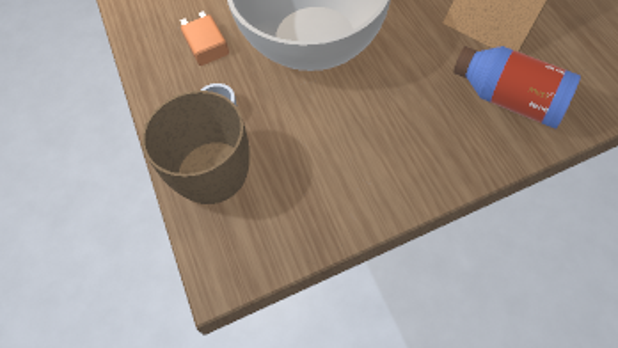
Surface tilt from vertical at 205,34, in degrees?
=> 90 deg
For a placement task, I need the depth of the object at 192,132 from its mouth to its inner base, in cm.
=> 7.4 cm
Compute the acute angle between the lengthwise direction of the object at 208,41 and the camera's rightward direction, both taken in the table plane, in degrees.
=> 63 deg
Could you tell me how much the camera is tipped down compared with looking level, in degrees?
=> 62 deg
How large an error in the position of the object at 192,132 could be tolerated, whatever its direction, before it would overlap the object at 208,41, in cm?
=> 9.3 cm
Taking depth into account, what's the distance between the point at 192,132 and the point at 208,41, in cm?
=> 11.4 cm
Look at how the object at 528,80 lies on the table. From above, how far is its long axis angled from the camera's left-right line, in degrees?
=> 31 deg
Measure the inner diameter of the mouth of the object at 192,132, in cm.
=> 8.2 cm
